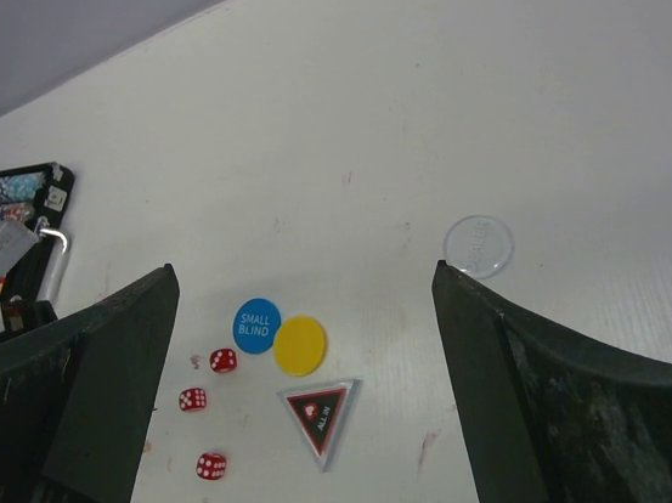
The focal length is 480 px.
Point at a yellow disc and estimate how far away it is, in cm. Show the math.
Pixel: (300, 339)
Opposite edges: (300, 316), (300, 376)
Span in the image = 376 − 316 = 60 px
True span ≈ 4.9 cm
Distance from the camera = focal length × true span ÷ span in the image = 480 × 4.9 ÷ 60 = 39.2 cm
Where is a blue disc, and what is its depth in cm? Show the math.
Pixel: (257, 320)
Opposite edges: (257, 299), (257, 352)
Span in the image = 352 − 299 = 53 px
True span ≈ 4.8 cm
Distance from the camera = focal length × true span ÷ span in the image = 480 × 4.8 ÷ 53 = 43.5 cm
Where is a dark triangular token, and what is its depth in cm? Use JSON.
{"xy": [318, 408], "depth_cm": 37.2}
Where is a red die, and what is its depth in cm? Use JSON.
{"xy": [212, 465], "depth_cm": 39.9}
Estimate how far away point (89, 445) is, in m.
0.092
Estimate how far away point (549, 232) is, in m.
0.346
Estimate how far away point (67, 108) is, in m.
0.755
